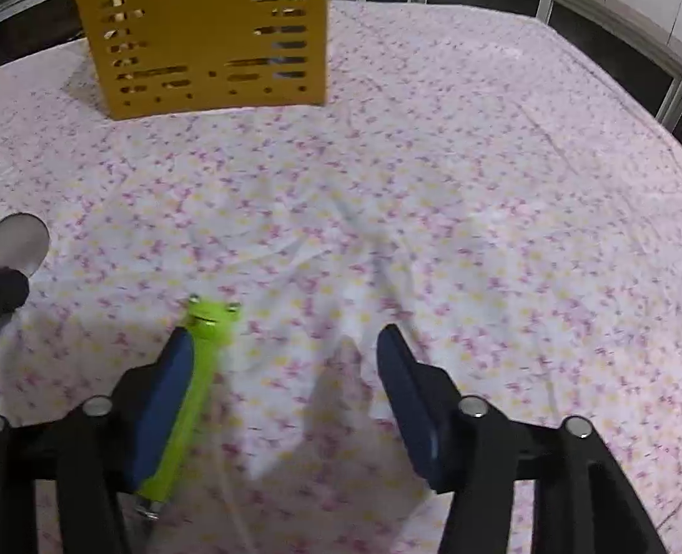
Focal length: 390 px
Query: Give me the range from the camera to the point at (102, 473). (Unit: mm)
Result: The point at (102, 473) has a depth from the camera of 53 mm.
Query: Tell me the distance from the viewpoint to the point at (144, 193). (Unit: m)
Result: The z-distance from the camera to the point at (144, 193) is 0.179 m.
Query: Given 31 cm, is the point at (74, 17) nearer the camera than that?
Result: no
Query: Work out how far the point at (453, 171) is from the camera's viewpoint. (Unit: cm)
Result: Looking through the camera, the point at (453, 171) is about 20.5 cm away.
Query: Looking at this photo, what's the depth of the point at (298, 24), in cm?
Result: The point at (298, 24) sits 18.7 cm from the camera.
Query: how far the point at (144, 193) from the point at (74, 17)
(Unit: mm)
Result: A string stretched from the point at (144, 193) to the point at (74, 17) would measure 886 mm.
